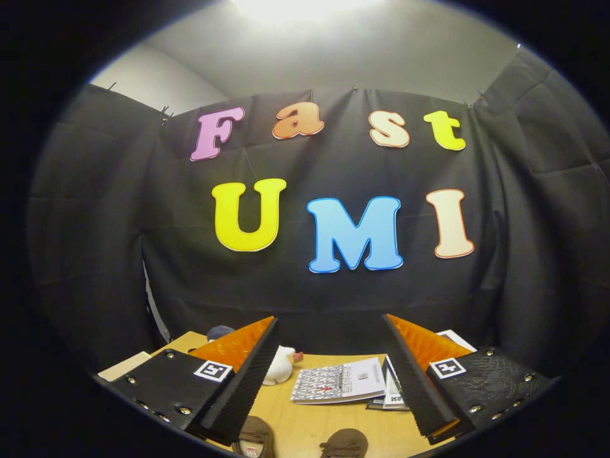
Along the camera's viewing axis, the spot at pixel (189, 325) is 82.4 centimetres out.
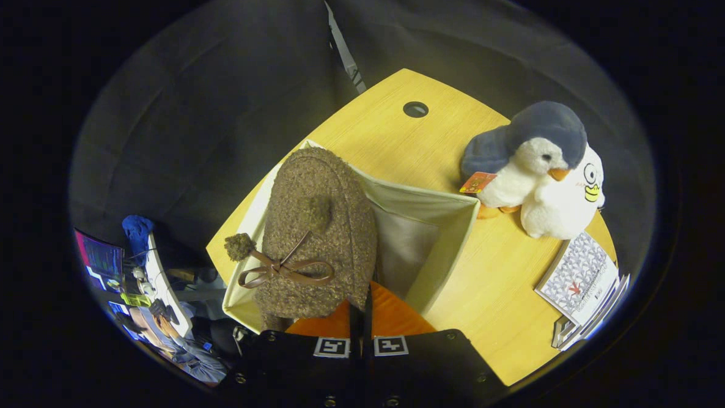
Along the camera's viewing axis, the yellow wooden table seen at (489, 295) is 26.0 centimetres out.
